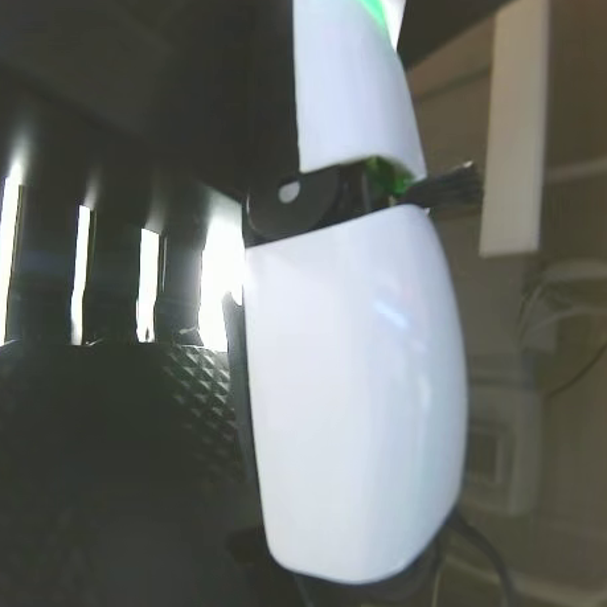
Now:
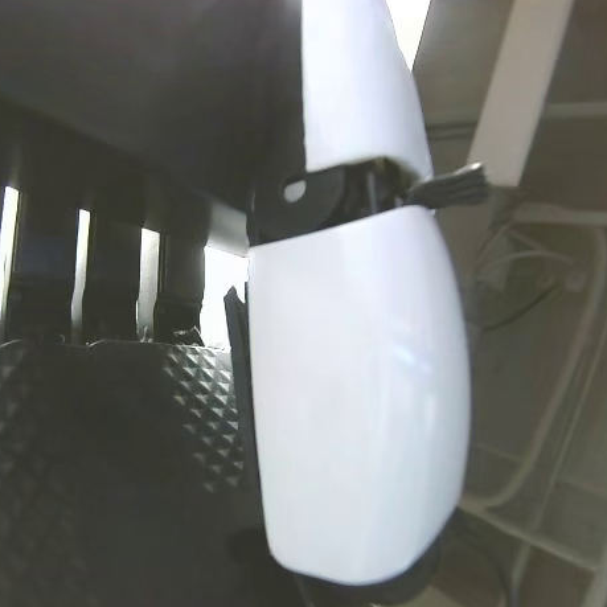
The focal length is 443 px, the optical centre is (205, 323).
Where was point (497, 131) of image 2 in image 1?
[505, 203]
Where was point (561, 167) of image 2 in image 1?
[580, 224]
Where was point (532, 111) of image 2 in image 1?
[534, 180]
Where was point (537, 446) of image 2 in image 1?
out of view
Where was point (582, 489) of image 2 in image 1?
out of view
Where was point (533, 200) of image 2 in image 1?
[560, 260]
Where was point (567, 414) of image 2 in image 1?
out of view
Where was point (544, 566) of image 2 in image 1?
out of view
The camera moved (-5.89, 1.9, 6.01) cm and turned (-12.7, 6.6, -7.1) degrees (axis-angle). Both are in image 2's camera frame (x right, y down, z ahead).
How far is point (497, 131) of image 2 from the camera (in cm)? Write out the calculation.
In image 1: (505, 203)
Lens distortion: too large to triangulate
Estimated depth ≈ 170.8 cm
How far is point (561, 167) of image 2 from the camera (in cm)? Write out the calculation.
In image 1: (580, 224)
Lens distortion: too large to triangulate
Estimated depth ≈ 173.3 cm
